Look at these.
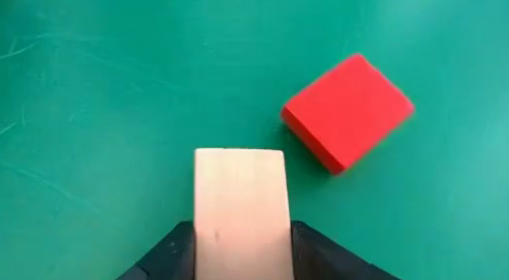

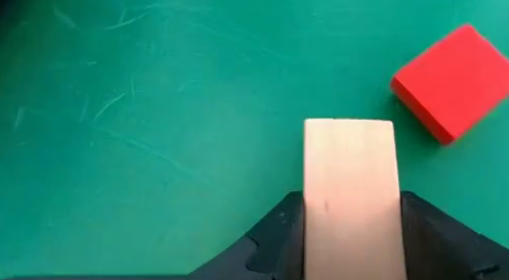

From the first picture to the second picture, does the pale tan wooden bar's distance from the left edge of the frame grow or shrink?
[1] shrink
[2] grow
2
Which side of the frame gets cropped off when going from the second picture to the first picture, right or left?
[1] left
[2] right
1
